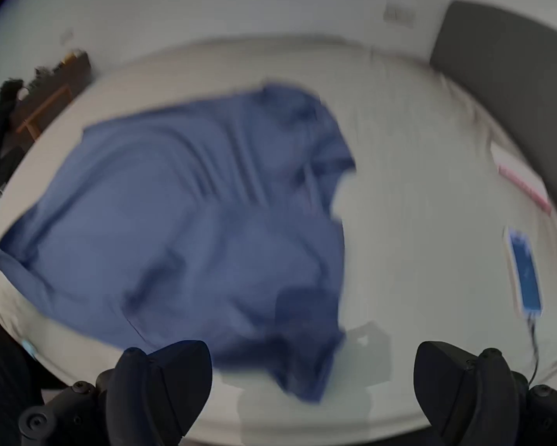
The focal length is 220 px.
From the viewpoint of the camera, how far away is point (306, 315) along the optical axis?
197 mm

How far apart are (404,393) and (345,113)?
45.6cm

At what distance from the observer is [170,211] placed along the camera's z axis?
0.27m

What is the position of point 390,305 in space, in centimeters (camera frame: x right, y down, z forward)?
(11.3, 8.4, 19.4)

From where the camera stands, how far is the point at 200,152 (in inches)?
13.06

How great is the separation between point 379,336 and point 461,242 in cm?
17.9

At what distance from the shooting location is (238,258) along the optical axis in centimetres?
23.2

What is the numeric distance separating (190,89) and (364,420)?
0.71m

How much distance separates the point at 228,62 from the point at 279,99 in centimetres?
41.3

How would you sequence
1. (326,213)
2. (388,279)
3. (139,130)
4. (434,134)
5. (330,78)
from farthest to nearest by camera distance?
(330,78), (139,130), (434,134), (326,213), (388,279)

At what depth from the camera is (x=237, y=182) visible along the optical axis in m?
0.29

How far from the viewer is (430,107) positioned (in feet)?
1.45

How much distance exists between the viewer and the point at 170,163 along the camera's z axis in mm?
324

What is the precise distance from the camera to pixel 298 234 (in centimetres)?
24.3

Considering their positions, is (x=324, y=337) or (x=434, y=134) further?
(x=434, y=134)

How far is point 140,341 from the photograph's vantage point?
192 millimetres

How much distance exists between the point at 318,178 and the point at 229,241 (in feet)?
0.47

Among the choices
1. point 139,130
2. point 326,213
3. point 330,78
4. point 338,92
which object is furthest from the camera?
point 330,78

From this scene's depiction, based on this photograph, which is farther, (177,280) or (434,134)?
(434,134)

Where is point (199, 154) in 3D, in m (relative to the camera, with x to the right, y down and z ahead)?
(-0.126, -0.108, 0.329)

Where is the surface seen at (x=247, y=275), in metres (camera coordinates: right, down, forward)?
(-0.032, 0.053, 0.221)

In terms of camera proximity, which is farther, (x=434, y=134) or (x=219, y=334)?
(x=434, y=134)

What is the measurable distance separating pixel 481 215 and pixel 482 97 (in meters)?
0.75
